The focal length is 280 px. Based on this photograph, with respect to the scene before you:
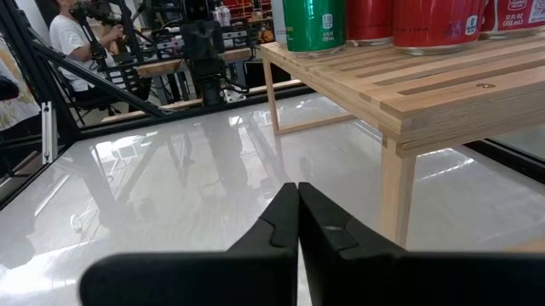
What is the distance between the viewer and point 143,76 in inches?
81.63

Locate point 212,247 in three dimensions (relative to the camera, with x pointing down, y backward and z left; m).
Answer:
(0.107, -0.308, 0.067)

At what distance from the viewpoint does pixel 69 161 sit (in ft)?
1.96

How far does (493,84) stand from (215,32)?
1.499 ft

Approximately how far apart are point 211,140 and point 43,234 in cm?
31.0

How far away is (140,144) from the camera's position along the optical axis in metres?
0.62

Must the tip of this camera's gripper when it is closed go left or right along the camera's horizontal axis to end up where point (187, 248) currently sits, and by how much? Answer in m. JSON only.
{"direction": "left", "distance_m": 0.107}

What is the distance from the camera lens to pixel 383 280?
3.9 centimetres

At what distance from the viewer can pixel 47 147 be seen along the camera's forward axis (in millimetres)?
614

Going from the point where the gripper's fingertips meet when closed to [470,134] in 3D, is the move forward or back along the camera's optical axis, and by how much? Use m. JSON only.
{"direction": "forward", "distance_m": 0.038}

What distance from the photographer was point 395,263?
0.117ft

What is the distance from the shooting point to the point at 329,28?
0.28m

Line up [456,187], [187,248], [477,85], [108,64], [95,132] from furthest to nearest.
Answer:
[108,64] → [95,132] → [456,187] → [187,248] → [477,85]

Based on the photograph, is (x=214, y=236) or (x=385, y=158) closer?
(x=385, y=158)

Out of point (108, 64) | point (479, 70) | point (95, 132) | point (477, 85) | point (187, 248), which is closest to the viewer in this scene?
point (477, 85)

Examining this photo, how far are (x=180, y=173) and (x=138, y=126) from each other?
33.0 centimetres

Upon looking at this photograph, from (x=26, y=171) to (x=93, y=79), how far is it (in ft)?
0.80

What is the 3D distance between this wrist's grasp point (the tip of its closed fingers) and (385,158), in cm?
8.0

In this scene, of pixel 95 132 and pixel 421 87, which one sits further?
pixel 95 132

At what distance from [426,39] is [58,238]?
0.48 m

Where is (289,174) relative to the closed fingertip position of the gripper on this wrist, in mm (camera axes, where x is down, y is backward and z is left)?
(15, -308, -16)

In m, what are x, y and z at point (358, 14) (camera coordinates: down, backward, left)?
(-0.153, -0.301, -0.095)

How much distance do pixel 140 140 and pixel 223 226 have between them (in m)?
0.41

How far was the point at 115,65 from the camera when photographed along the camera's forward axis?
6.666 ft

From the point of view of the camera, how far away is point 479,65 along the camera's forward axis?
0.602 ft

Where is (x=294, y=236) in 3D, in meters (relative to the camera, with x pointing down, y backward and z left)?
(0.020, -0.065, -0.005)
